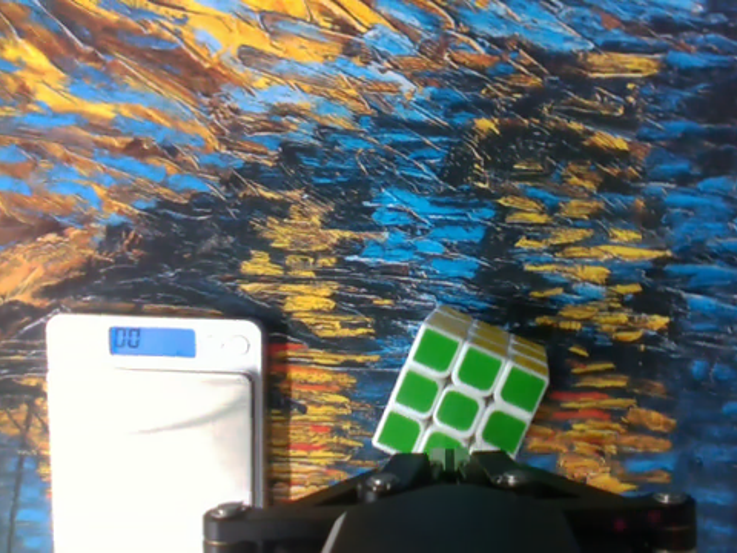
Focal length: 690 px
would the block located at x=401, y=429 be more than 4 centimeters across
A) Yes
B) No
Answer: B
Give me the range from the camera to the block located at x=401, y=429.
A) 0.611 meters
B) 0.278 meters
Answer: B
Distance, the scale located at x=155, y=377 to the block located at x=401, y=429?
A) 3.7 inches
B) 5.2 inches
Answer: B
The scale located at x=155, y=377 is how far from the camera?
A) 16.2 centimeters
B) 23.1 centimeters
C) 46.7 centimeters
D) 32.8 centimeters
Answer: D
